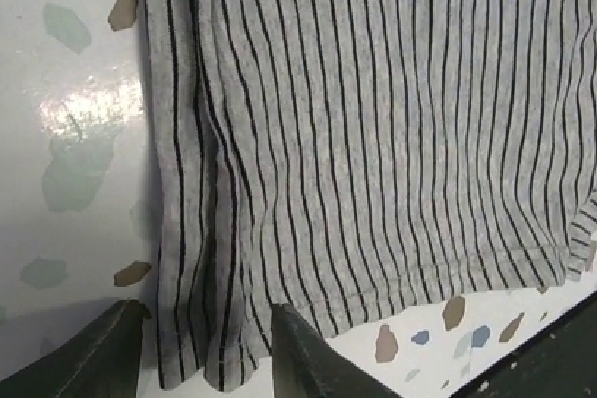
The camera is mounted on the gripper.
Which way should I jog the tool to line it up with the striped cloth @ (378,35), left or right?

Right

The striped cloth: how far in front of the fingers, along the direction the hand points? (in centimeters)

7.3 cm

